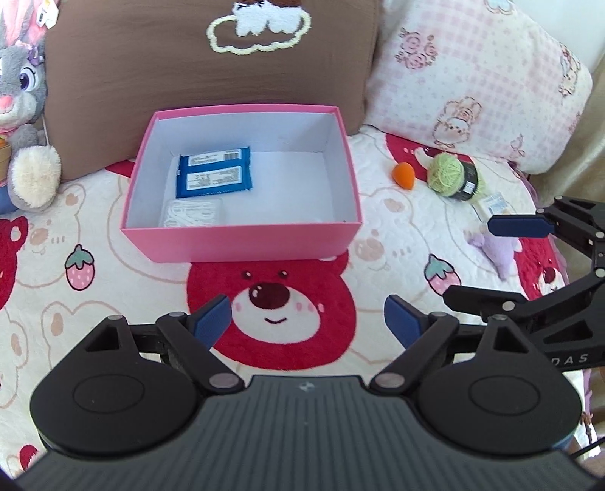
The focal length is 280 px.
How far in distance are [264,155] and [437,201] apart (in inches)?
12.87

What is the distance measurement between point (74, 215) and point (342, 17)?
550mm

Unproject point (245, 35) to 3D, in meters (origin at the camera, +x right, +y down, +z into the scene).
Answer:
(-0.087, -0.291, 0.335)

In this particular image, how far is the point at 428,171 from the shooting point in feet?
1.569

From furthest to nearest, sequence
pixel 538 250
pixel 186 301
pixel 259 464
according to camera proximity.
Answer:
pixel 538 250
pixel 186 301
pixel 259 464

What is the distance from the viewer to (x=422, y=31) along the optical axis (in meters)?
0.354

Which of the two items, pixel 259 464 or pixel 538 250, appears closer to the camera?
pixel 259 464

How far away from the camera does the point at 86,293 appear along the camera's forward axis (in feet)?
1.060

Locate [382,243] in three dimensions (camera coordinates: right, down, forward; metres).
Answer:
(0.122, 0.017, 0.433)

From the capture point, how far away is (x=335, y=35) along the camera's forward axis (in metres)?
0.350

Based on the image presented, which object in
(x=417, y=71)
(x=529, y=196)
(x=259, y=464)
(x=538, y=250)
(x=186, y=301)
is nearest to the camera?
(x=259, y=464)

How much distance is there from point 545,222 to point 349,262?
287 mm

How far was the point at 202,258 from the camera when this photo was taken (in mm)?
365

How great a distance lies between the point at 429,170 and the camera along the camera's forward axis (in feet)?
1.576

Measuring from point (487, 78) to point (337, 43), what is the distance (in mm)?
315

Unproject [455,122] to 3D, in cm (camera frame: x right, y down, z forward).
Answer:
(31.3, -22.8, 49.4)

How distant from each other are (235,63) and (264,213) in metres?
0.239

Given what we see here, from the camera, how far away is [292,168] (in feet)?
1.541

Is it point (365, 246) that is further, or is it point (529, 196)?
point (529, 196)

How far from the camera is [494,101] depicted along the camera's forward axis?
44.7cm

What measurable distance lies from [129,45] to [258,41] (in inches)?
8.32

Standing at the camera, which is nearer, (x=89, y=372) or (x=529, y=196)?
(x=89, y=372)

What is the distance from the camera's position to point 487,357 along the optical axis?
0.061 m
